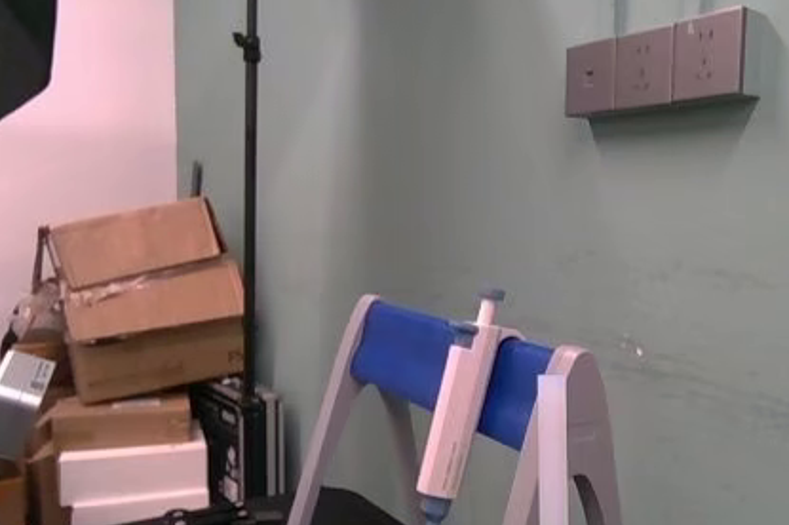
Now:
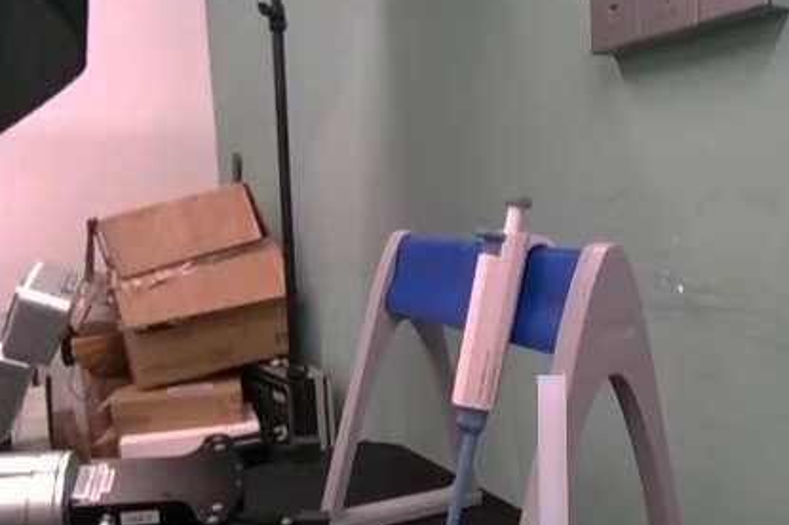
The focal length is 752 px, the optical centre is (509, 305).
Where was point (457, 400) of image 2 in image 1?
[422, 487]
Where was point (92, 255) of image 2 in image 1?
[40, 263]
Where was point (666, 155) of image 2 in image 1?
[632, 221]
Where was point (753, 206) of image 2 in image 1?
[714, 281]
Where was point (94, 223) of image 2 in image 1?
[45, 231]
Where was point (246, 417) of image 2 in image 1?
[193, 436]
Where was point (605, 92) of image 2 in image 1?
[577, 154]
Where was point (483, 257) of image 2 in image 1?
[455, 350]
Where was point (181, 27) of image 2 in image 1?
[148, 30]
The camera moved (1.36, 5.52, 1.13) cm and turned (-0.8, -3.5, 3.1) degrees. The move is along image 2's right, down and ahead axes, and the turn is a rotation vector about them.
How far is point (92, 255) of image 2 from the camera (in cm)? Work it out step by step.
In image 1: (40, 263)
Lens distortion: small
Corrected for the turn = (40, 263) rotated by (0.8, 3.5, -3.1) degrees = (99, 277)
Shift in y = 277 - 255 = 22 px
Pixels from centre = 277 - 305 = -28 px
Depth = (focal length · move down - pixels from centre · move ahead) / shift = (752 · 5.52 - (-28) · 1.13) / 22 = (4151.04 - (-31.64)) / 22 = 4182.68 / 22 = 190.1 cm
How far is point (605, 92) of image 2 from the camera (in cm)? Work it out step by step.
In image 1: (577, 154)
Lens distortion: small
Corrected for the turn = (577, 154) rotated by (0.8, 3.5, -3.1) degrees = (615, 137)
Shift in y = 137 - 92 = 45 px
Pixels from centre = 137 - 305 = -168 px
Depth = (focal length · move down - pixels from centre · move ahead) / shift = (752 · 5.52 - (-168) · 1.13) / 45 = (4151.04 - (-189.84)) / 45 = 4340.88 / 45 = 96.5 cm
